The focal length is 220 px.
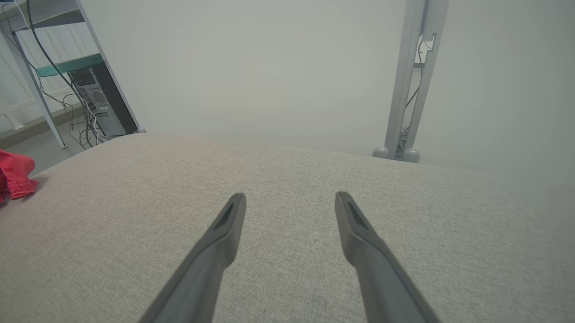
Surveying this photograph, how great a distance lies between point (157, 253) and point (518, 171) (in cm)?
72.4

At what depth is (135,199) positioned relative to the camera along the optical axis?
291 mm

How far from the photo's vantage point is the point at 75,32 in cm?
210.7

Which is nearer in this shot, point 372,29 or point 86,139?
point 372,29

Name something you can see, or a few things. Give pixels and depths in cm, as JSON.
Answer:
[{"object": "grey metal post", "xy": [406, 89], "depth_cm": 50.5}]

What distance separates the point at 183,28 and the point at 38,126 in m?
2.22

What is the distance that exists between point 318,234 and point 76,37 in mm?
3243

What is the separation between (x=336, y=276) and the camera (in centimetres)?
17.8

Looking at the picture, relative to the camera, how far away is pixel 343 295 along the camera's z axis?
0.541 ft

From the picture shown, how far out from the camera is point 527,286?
0.15 meters

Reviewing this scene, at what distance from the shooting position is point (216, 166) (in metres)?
0.34

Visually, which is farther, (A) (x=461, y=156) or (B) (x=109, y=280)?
(A) (x=461, y=156)

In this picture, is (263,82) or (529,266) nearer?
(529,266)

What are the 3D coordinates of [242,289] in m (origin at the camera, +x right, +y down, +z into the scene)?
(-0.036, 0.087, 0.177)

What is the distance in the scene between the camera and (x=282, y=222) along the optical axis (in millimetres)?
230

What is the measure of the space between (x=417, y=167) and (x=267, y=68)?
0.46 meters

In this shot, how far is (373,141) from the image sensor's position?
60.0 centimetres

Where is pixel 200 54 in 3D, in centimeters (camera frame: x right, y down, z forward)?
(-25.2, -36.5, 63.8)
